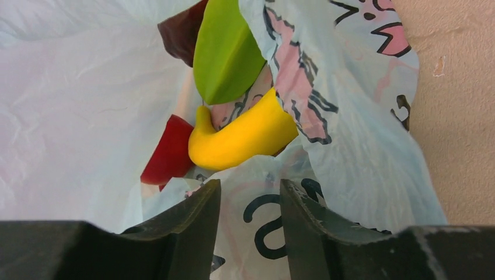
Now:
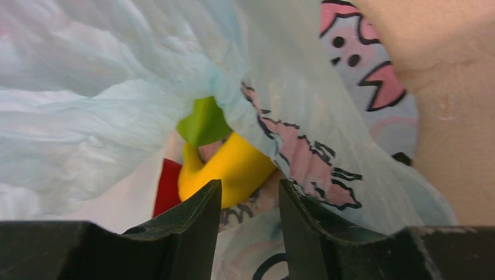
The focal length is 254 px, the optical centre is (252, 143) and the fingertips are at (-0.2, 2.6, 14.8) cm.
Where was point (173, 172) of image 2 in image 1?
[182, 131]
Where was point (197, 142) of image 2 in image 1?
[212, 100]
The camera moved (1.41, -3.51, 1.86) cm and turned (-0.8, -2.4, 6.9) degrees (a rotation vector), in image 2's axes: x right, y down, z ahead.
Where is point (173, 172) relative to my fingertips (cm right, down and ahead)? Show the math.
Same point in image 1: (182, 131)
Lens distortion: small
Corrected for the turn = (182, 131) rotated by (0.8, 2.4, -6.9) degrees = (192, 135)
Disparity in y = 135 - 172 = -37 px
Pixels from centre = 135 - 143 = -8 px
Depth = (focal length × move down - pixels from centre × move ahead) / disparity = (254 × (-3.51) - (-8) × 1.86) / (-37) = (-891.54 - (-14.88)) / (-37) = -876.66 / (-37) = 23.7 cm
Right of the camera = (x - centre x) × depth / focal length = (173 - 252) × 23.7 / 254 = -7.4 cm
Down from the camera = (y - centre y) × depth / focal length = (172 - 143) × 23.7 / 254 = 2.7 cm
Offset = (right, down, depth) - fingertips = (-7.4, 2.7, 23.7) - (-0.2, 2.6, 14.8) = (-7.2, 0.1, 8.9) cm
Would closing now pinch that exact spot? no
